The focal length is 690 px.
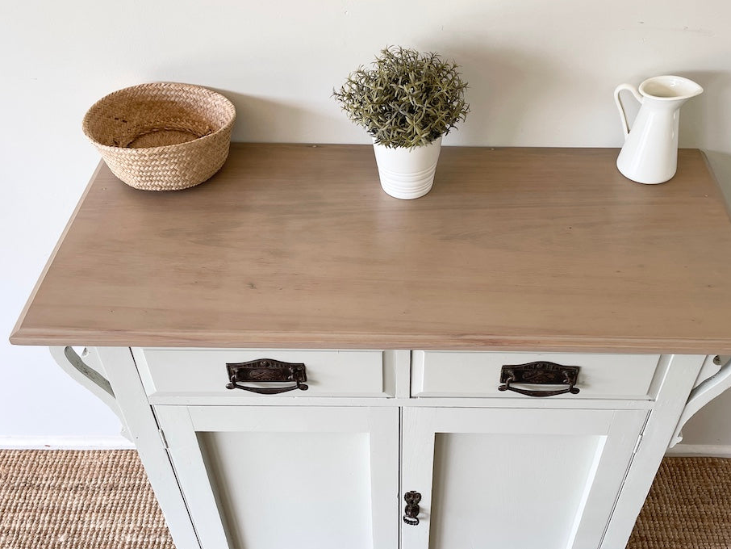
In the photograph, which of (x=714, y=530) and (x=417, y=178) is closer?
(x=417, y=178)

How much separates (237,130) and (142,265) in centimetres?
35

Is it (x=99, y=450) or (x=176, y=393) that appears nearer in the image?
(x=176, y=393)

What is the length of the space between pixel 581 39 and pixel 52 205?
1.00m

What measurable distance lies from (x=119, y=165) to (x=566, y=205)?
69 cm

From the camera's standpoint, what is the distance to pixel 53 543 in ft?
5.40

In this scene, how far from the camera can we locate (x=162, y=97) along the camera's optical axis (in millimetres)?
1172

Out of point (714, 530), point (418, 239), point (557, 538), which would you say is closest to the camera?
point (418, 239)

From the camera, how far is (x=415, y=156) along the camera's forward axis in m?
1.03

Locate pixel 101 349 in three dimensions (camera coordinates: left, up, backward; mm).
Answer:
(358, -103, -965)

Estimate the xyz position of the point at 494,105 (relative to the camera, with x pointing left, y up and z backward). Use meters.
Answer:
(-0.22, 0.29, -1.16)

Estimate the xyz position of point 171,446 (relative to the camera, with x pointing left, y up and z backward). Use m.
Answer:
(0.30, -0.27, -1.11)

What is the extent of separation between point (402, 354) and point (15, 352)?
3.49 ft

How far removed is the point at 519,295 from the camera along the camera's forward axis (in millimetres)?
918

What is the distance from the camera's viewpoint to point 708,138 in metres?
1.17

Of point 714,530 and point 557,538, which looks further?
point 714,530

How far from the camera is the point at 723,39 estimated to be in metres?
1.06

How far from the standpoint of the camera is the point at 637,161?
1.09 meters

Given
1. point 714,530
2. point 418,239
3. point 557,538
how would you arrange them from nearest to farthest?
point 418,239
point 557,538
point 714,530

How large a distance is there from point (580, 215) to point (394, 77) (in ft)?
1.16

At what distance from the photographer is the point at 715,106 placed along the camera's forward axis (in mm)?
1135

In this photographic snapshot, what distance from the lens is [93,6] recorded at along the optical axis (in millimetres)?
1106

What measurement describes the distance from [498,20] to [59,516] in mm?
1494
